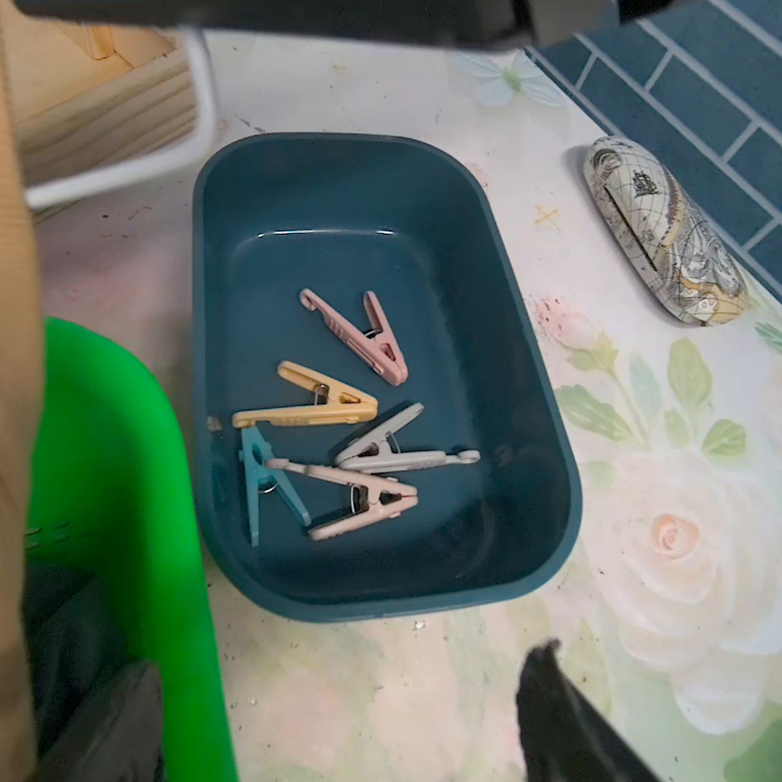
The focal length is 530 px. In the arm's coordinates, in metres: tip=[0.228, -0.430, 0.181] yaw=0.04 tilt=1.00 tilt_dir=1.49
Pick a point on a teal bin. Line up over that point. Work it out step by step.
Teal bin: at (334, 246)
Going straight down, the gripper lands at: (269, 682)
Gap right in the picture ≈ 0.028 m
Gap up in the picture ≈ 0.231 m
Picture right, in the arm's axes = (cos(yaw), sin(yaw)) = (cos(0.04), sin(0.04)) = (0.999, 0.040)
Picture up, in the arm's axes = (-sin(yaw), cos(yaw)) = (-0.040, 0.999)
Move = gap right * picture right + gap up * picture up = 0.028 * (0.999, 0.040) + 0.231 * (-0.040, 0.999) = (0.019, 0.232) m
Target = tip + move = (0.228, -0.430) + (0.019, 0.232) = (0.247, -0.198) m
Length of the move = sqrt(0.019^2 + 0.232^2) = 0.233 m
Lined up to begin with (within 0.02 m)? 0.233 >= 0.02, so no
